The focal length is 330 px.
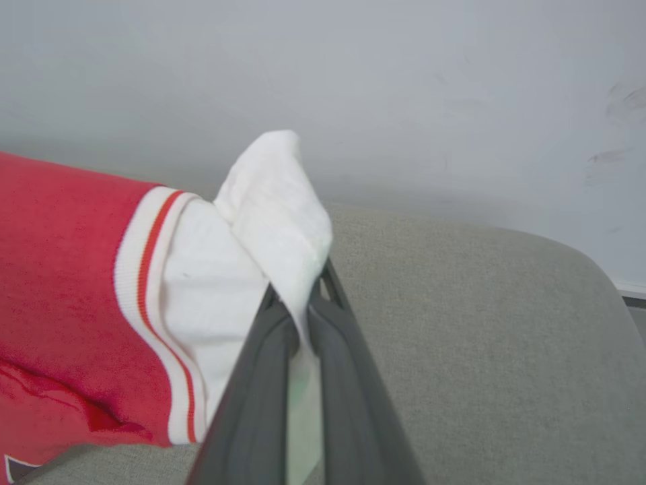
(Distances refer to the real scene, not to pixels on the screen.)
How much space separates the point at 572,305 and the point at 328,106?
14.77 inches

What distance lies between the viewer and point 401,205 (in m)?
0.59

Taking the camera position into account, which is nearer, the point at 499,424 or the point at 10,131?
the point at 499,424

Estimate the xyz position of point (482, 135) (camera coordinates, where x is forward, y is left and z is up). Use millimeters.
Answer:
(475, -226, 152)

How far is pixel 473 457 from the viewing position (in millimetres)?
255

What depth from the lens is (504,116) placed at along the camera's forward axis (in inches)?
17.72

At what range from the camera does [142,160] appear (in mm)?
554

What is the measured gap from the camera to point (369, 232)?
38.4cm

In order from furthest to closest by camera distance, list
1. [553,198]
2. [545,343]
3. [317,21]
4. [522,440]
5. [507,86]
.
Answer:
[553,198], [507,86], [317,21], [545,343], [522,440]

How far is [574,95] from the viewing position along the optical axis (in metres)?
0.42

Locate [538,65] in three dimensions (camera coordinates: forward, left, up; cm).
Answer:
(39.7, -25.8, 21.3)

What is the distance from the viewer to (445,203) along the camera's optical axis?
58.0 centimetres

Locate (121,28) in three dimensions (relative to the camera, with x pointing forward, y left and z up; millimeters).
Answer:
(386, 255, 272)

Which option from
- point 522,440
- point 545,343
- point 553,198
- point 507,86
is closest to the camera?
point 522,440

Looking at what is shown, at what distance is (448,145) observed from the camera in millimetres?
490

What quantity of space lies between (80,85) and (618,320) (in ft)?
2.45

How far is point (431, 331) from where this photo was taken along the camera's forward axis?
31.3 centimetres

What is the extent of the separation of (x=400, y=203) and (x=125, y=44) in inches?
18.73

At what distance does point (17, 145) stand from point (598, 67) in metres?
0.91

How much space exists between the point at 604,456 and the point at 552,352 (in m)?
0.09

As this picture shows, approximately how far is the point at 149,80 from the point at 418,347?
1.579 ft

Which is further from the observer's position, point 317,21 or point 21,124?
point 21,124

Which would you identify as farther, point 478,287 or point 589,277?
point 589,277
